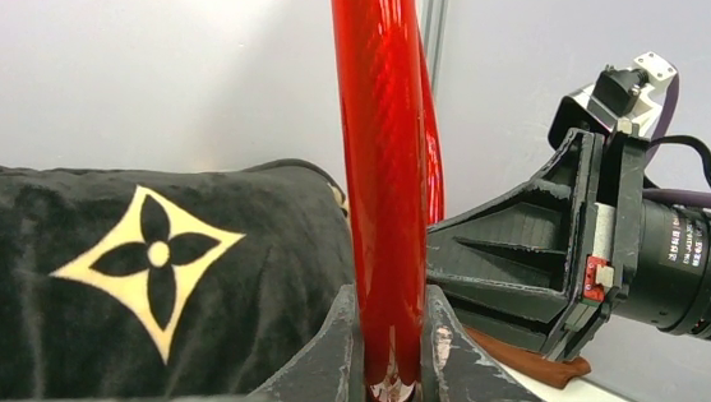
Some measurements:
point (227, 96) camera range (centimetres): 71.5
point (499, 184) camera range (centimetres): 88.3
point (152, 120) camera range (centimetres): 65.6
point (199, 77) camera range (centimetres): 68.4
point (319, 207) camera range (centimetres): 63.9
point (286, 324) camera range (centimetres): 53.0
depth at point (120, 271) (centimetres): 45.6
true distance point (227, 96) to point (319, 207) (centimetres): 19.7
